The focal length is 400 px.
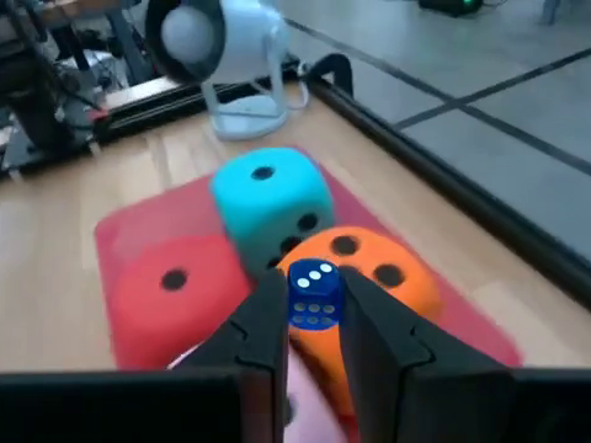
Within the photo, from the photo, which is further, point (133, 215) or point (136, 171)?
point (136, 171)

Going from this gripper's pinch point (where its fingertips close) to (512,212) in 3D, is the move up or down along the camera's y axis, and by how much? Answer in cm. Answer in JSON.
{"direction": "up", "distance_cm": 2.5}

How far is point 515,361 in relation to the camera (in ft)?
0.660

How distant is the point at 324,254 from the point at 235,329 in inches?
6.60

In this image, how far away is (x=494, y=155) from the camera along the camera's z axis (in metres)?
1.704

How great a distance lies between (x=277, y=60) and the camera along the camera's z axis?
0.470m

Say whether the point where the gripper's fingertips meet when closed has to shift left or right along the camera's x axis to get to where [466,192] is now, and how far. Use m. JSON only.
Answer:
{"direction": "right", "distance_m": 0.142}

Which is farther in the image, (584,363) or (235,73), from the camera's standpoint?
(235,73)

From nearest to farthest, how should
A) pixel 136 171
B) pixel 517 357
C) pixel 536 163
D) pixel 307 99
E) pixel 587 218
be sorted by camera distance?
pixel 517 357 < pixel 136 171 < pixel 307 99 < pixel 587 218 < pixel 536 163

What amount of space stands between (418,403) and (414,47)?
294.1 centimetres

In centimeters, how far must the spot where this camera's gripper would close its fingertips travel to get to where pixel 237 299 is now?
12.5

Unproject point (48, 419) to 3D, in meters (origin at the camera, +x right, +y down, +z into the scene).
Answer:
(-0.021, 0.017, 0.034)

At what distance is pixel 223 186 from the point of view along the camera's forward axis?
0.975ft

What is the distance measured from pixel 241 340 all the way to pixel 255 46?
0.426 meters

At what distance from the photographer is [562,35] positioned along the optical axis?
247.1cm

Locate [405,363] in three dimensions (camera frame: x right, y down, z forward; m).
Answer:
(0.017, 0.022, 0.062)

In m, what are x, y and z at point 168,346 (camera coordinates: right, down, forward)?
(-0.068, 0.067, 0.212)

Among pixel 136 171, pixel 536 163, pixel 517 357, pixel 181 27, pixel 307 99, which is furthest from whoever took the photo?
pixel 536 163

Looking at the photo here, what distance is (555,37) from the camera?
245.4cm

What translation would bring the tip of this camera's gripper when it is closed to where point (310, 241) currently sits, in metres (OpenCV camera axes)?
(0.003, -0.005, 0.136)

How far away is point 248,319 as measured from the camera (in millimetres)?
75

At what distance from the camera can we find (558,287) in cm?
29.0

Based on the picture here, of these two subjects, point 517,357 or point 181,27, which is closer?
point 517,357

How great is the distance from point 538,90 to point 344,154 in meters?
2.051

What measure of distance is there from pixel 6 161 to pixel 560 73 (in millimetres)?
2507

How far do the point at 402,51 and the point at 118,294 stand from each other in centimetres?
279.4

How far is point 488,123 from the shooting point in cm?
188.7
